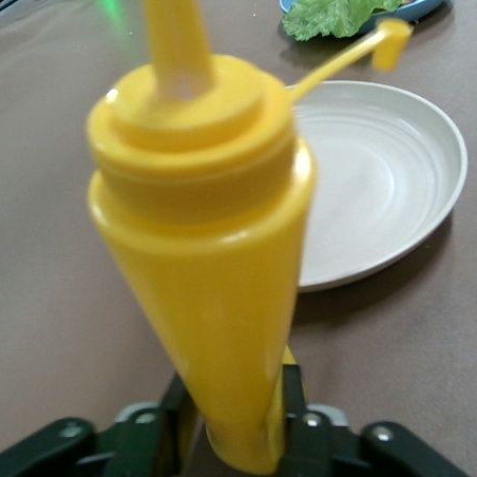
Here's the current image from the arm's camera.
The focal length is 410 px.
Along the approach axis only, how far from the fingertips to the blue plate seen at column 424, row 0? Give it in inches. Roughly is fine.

10

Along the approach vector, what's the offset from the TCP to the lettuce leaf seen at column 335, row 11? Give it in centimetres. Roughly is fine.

26

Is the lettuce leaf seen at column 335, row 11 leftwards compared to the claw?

No

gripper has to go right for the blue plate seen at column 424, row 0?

Yes

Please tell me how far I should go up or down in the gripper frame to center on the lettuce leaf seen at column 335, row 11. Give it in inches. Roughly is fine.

up 10

